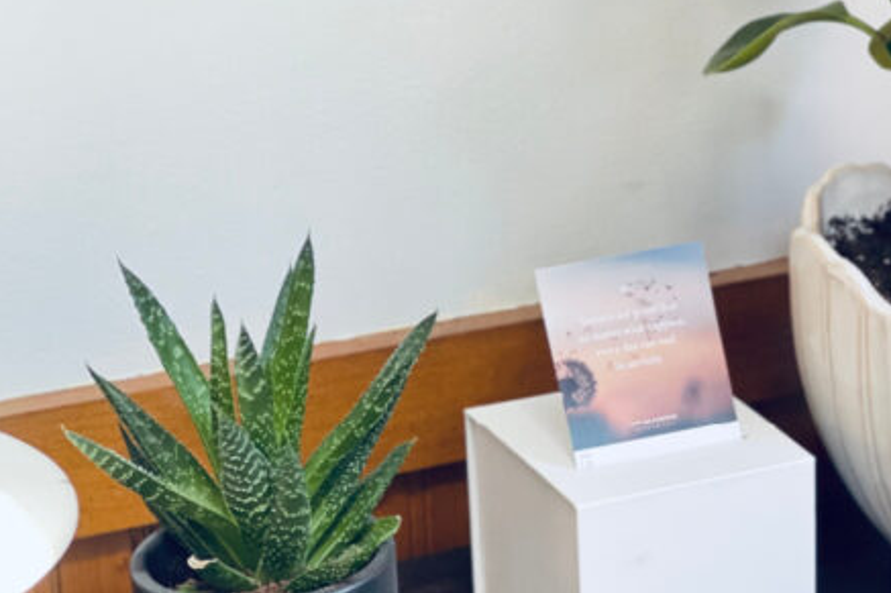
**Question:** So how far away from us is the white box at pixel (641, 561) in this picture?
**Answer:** About 117.9 centimetres from the camera.

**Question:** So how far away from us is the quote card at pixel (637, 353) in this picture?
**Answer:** About 121.0 centimetres from the camera.

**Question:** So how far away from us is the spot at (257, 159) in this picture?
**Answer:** About 123.9 centimetres from the camera.

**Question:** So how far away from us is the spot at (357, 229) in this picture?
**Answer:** About 126.7 centimetres from the camera.

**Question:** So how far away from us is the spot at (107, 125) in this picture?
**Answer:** About 121.0 centimetres from the camera.

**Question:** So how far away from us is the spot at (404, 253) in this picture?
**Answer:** About 128.1 centimetres from the camera.

